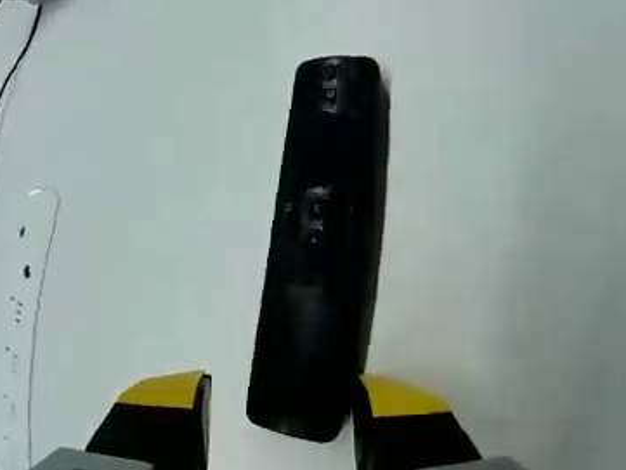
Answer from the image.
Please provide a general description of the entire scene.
A long black object resembling a remote control lies on a pale surface, with two black and yellow gripper fingers at the bottom of the view. A pale item with dark marks is partly visible at the left edge, and a dark cable appears in the upper left corner.
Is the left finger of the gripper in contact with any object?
No, it is not touching anything.
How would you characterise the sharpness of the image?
Soft, with little fine detail.
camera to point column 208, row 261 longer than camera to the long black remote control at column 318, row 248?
Yes.
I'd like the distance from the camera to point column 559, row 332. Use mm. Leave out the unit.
116
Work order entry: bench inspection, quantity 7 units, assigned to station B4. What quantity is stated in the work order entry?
7 units.
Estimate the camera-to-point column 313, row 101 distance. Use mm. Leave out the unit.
140
